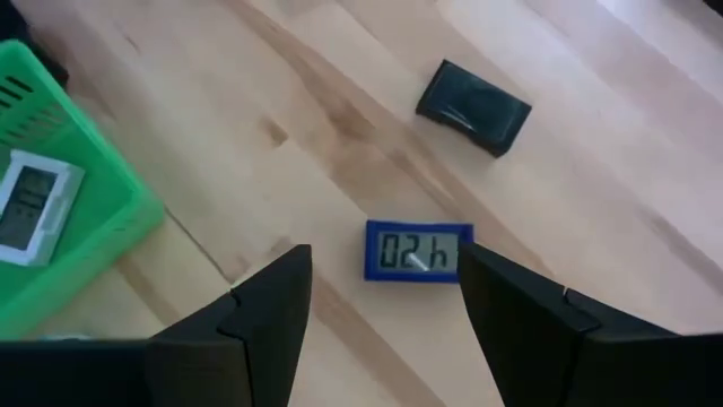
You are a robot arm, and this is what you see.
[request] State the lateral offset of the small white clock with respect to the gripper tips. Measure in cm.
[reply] Left 19.7 cm.
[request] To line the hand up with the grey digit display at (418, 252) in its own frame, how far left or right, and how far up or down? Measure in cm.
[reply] Right 2.3 cm / down 4.5 cm.
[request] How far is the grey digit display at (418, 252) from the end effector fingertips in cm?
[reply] 10.3 cm.
